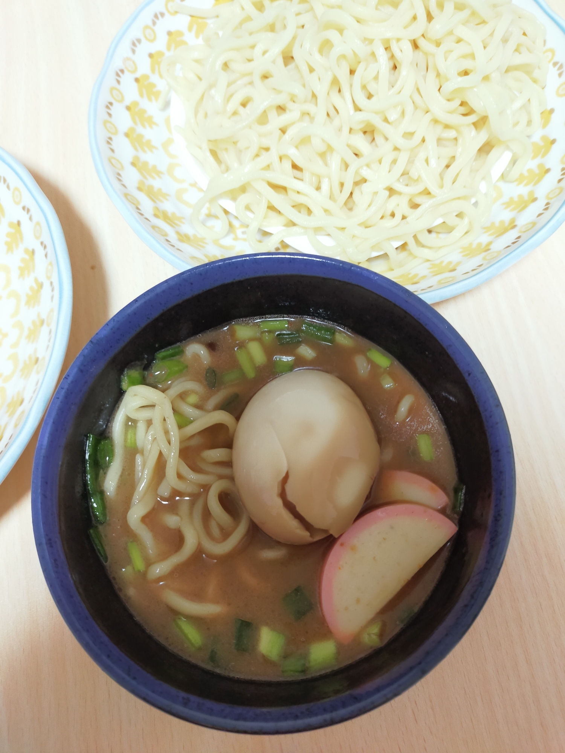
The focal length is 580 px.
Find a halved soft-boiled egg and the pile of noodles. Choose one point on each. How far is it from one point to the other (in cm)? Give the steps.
Halved soft-boiled egg: at (305, 456), depth ≈ 18.8 cm
Pile of noodles: at (178, 477), depth ≈ 19.8 cm
Offset across the image ≈ 4.4 cm
Depth offset = 19.8 − 18.8 = 1.0 cm
Total distance = √(offset across the image² + depth offset²) = √(4.4² + 1.0²) = 4.5 cm
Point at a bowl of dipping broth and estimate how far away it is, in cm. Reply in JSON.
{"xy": [272, 494], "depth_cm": 18.6}
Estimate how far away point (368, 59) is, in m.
0.267
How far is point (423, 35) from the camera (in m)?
0.266
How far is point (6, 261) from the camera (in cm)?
24.9
